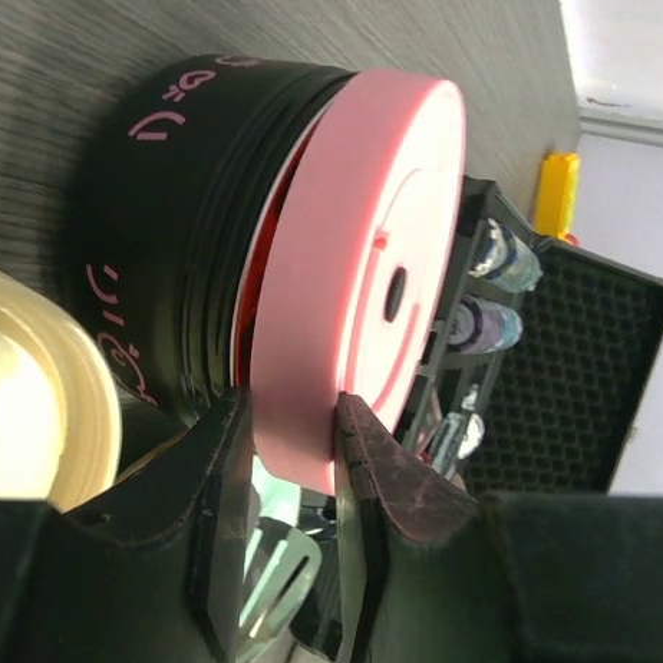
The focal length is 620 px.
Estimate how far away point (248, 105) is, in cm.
15.0
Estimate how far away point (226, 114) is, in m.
0.15
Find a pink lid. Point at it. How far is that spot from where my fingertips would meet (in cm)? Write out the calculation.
Where the fingertips would meet: pixel (289, 399), depth ≈ 14.9 cm
Pink lid: pixel (356, 263), depth ≈ 12.7 cm
Ahead = object depth - fingertip depth = 12.7 - 14.9 = -2.2 cm
Right of the fingertips ≈ 1.4 cm
Down from the fingertips ≈ -3.0 cm
Straight-line distance = √(ahead² + right² + down²) = √((-2.2)² + 1.4² + (-3.0)²) = 4.0 cm
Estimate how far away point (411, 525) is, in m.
0.07
